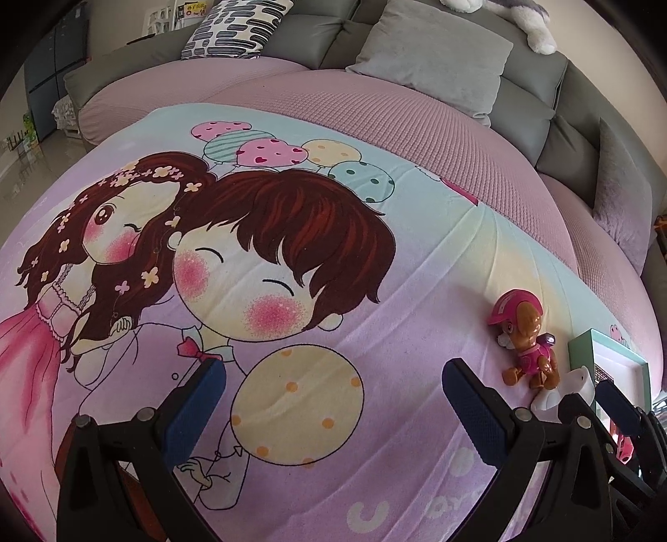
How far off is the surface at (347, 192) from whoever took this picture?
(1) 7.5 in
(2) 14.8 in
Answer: (1)
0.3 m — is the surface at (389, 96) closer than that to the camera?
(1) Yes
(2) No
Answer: (2)
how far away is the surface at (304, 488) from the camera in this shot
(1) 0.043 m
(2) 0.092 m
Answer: (2)
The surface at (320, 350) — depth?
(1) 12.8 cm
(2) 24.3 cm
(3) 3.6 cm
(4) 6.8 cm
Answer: (1)
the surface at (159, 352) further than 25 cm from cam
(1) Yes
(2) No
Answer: (2)
